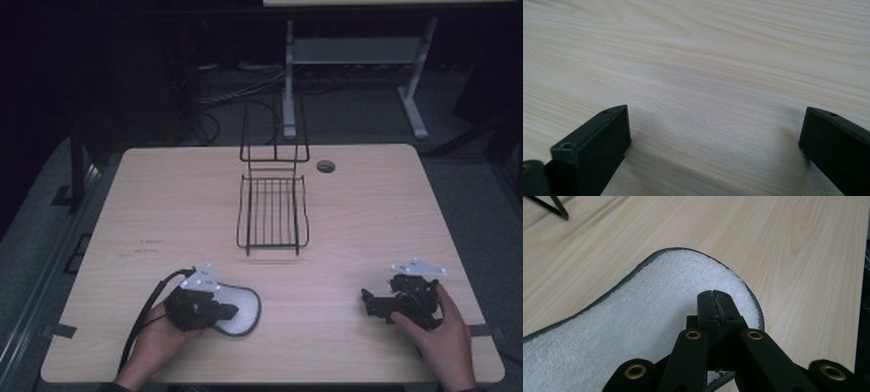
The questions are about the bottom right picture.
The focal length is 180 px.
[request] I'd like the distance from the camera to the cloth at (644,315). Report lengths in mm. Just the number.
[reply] 126
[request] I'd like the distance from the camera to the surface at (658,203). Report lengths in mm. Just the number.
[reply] 172
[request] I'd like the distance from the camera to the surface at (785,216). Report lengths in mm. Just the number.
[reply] 194
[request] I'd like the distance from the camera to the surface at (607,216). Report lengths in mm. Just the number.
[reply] 155
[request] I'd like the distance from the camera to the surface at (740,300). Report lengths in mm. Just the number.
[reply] 131
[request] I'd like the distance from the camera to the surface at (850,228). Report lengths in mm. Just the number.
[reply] 203
